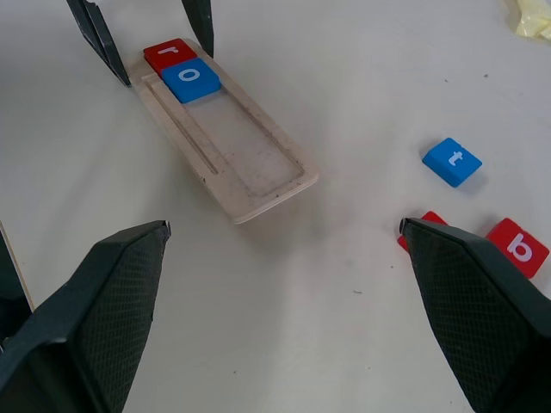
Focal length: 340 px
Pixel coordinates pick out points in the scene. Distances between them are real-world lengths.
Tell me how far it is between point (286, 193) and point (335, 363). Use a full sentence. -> The actual distance between point (286, 193) and point (335, 363) is close to 10 cm.
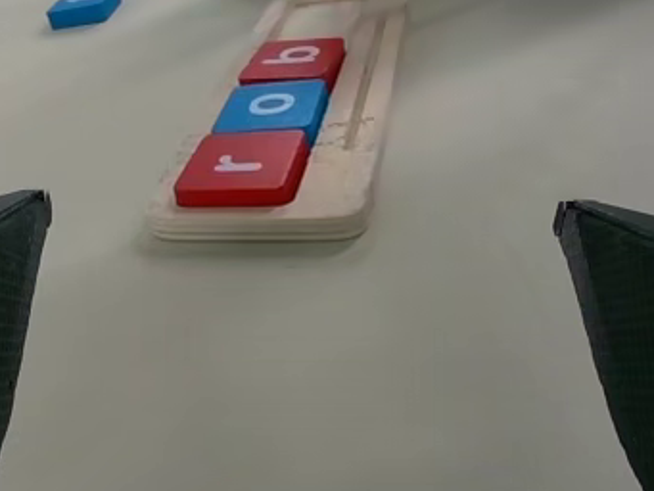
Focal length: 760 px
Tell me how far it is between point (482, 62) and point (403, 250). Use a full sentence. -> The actual distance between point (482, 62) and point (403, 250) is close to 10 cm.
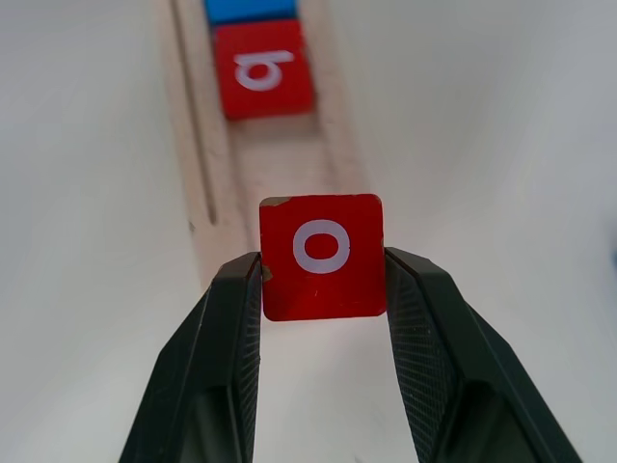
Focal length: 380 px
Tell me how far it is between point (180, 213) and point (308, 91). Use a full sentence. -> The actual distance between point (180, 213) and point (308, 91) is close to 7 cm.
